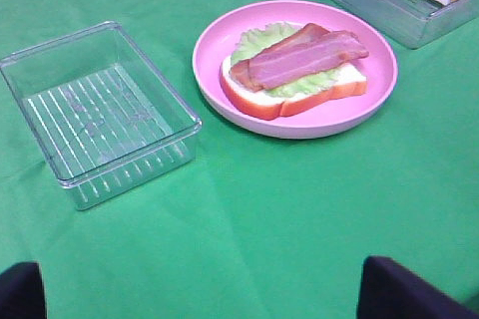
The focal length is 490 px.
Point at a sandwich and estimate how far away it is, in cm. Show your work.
Location: (284, 69)
Edge pixels: (222, 87), (362, 45)
Size in pixels = sqrt((362 - 222)^2 + (87 - 45)^2) = 146 px
True size: about 15.6 cm
Depth = focal length * true size / size in pixels = 490 * 15.6 / 146 = 52.4 cm
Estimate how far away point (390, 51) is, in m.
0.519
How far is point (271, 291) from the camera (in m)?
0.382
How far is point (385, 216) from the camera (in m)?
0.424
